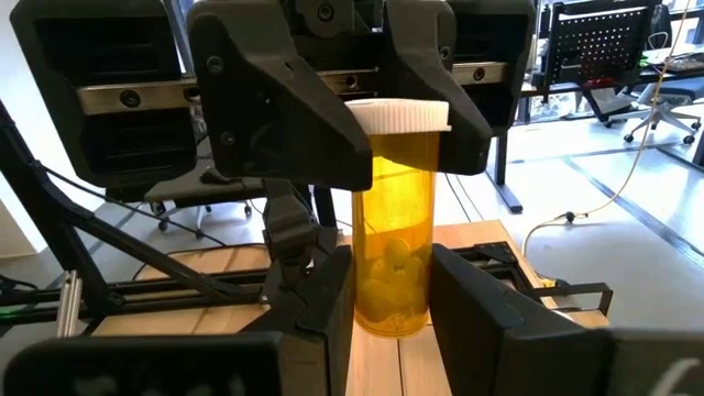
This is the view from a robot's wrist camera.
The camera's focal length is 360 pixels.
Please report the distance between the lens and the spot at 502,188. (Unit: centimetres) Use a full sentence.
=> The estimated depth of the spot at 502,188 from the camera is 259 centimeters.
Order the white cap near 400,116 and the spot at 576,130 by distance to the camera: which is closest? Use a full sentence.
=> Measured from the camera, the closer of the white cap near 400,116 and the spot at 576,130 is the white cap near 400,116.
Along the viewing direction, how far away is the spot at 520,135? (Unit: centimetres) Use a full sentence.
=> Looking through the camera, the spot at 520,135 is about 350 centimeters away.
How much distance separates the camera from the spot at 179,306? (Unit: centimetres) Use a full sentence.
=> Measured from the camera, the spot at 179,306 is 64 centimeters away.
